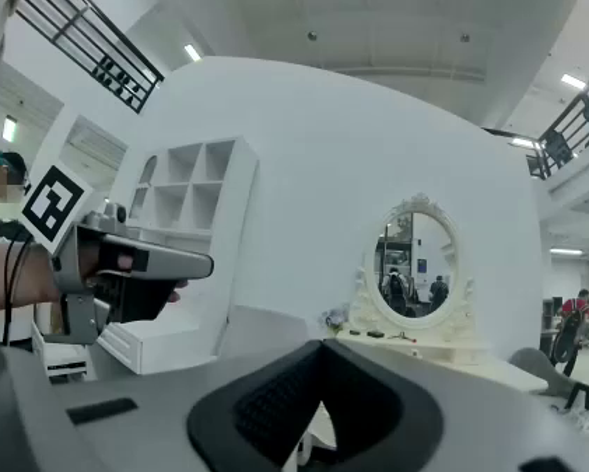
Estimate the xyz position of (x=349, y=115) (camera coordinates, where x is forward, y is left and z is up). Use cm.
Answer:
(116.5, -32.0, 74.1)

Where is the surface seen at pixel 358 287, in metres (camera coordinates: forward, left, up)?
(0.970, -0.308, -0.251)

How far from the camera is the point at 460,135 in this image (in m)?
0.93

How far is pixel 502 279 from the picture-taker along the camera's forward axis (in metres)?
0.75

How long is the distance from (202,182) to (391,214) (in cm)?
108.4

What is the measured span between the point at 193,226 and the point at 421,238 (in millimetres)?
1276

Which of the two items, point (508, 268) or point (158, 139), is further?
point (158, 139)

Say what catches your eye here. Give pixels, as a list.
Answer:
- oval mirror (417, 261)

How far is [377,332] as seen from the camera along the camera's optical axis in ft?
2.94

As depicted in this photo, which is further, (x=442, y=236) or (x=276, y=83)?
(x=276, y=83)

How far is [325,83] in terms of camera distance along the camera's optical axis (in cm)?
127.5

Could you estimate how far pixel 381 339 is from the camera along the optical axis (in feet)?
2.83

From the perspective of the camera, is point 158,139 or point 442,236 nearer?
point 442,236

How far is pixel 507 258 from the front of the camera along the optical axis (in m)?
0.76

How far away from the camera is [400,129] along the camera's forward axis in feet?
3.42

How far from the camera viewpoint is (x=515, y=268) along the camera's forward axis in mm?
737

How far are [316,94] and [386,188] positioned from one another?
0.83m

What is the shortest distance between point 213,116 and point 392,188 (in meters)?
1.45
